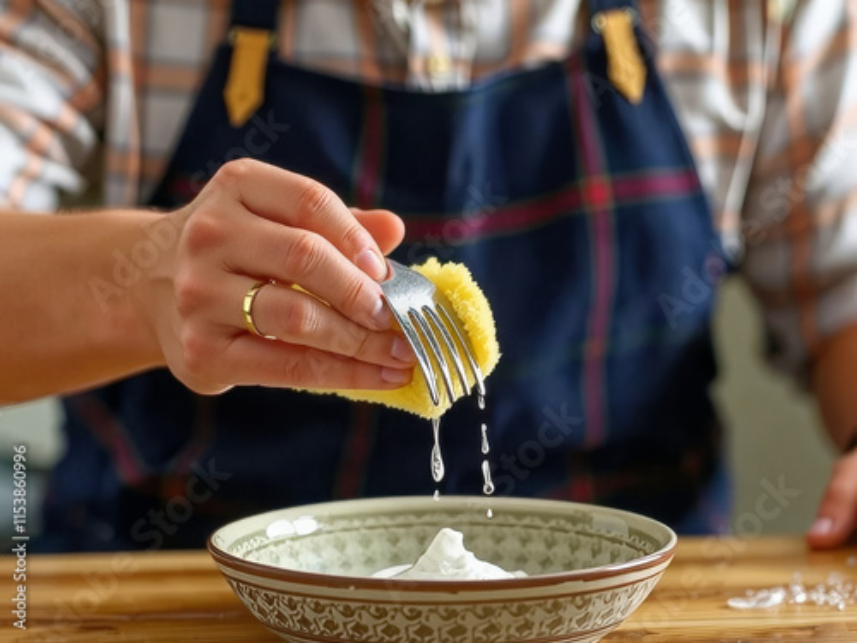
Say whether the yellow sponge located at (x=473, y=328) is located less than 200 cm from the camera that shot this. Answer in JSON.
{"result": true}
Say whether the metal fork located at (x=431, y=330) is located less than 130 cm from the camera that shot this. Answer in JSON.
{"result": true}
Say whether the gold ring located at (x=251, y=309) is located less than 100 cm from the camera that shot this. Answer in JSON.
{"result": true}
